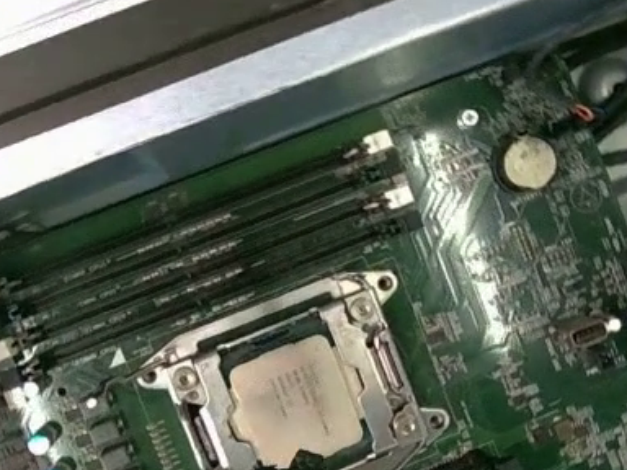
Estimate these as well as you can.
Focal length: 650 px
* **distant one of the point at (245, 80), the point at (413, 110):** point at (413, 110)
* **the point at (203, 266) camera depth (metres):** 0.24
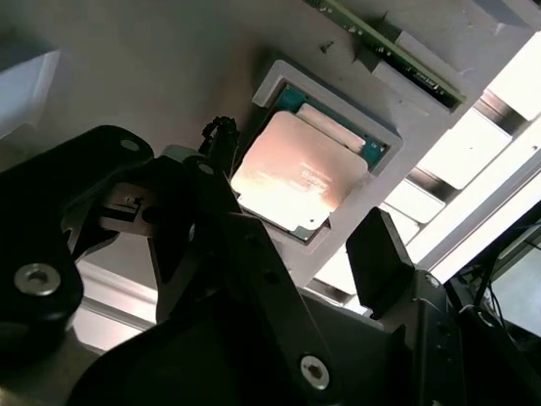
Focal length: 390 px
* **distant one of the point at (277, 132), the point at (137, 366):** point at (277, 132)
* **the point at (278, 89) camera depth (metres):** 0.14
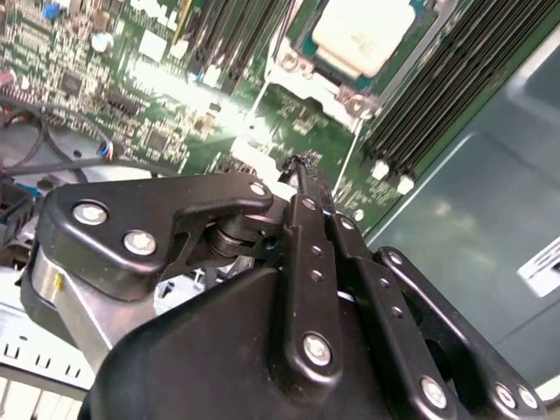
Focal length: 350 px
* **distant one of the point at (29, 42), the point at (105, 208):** point at (29, 42)
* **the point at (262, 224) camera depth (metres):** 0.12
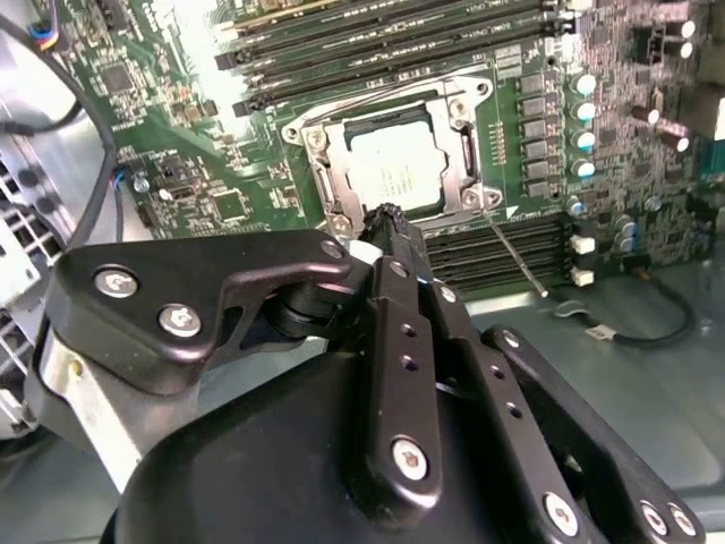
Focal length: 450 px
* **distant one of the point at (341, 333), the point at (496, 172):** point at (496, 172)
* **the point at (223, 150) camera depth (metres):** 0.23
